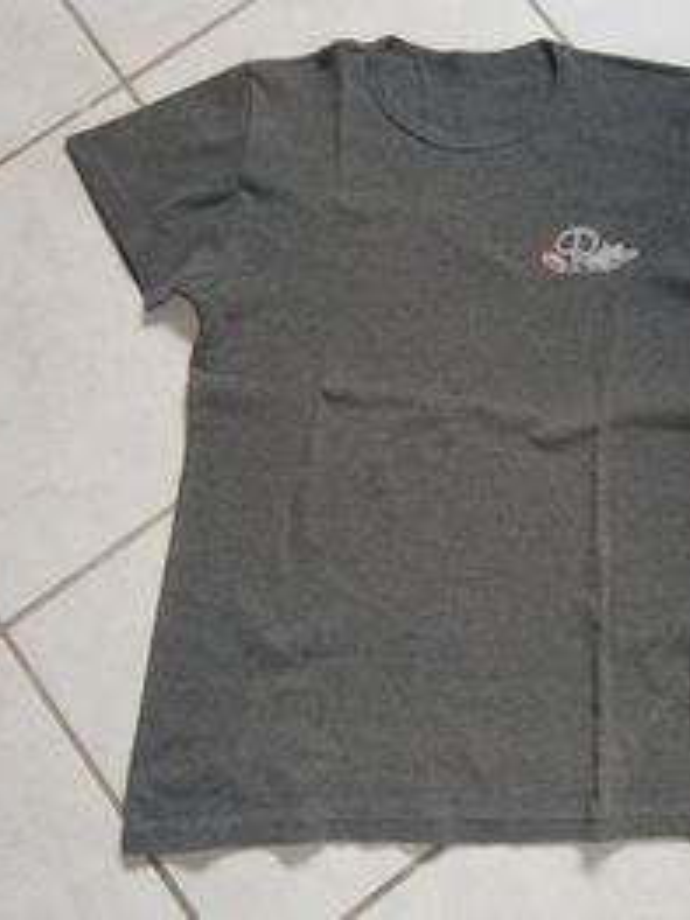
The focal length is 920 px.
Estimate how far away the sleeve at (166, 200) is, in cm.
77.5
